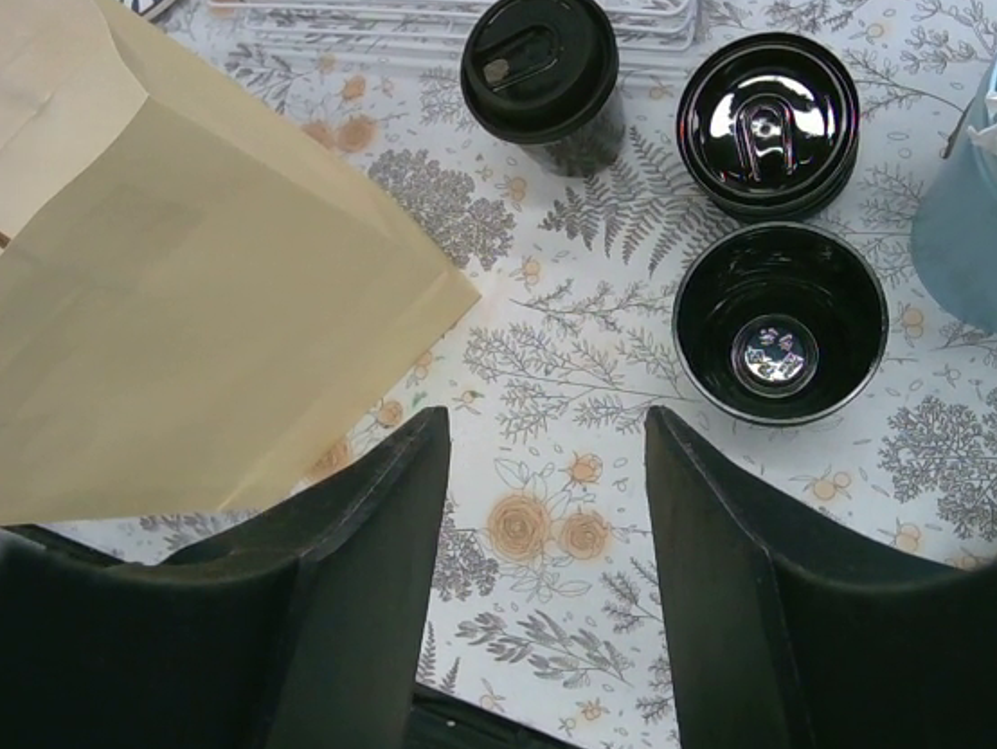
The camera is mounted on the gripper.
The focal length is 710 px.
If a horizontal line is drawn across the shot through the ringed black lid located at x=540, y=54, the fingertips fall below it.
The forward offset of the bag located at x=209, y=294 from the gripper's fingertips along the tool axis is 12.3 centimetres.
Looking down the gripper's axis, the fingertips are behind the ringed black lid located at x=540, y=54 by 26.8 centimetres.
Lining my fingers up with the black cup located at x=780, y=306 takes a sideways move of 12.5 centimetres right.
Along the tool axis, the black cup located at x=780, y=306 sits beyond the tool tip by 17.8 centimetres.
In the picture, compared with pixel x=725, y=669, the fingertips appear higher.
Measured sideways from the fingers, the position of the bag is 14.4 centimetres left.
